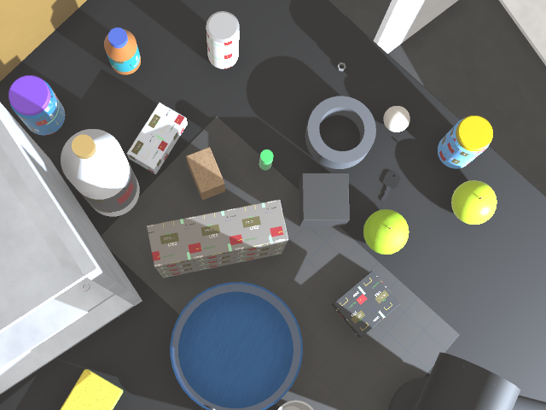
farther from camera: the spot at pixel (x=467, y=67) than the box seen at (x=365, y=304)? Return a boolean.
true
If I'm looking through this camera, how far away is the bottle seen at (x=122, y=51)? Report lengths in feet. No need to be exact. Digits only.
5
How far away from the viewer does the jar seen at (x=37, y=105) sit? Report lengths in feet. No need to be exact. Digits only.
4
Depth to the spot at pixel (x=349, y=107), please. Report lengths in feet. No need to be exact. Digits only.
5
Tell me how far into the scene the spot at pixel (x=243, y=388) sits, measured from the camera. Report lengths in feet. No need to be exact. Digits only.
5
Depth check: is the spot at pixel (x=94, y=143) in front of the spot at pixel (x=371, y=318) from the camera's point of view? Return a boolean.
true
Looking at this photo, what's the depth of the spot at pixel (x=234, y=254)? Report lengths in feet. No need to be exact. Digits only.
4
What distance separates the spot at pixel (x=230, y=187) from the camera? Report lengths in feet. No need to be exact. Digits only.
5
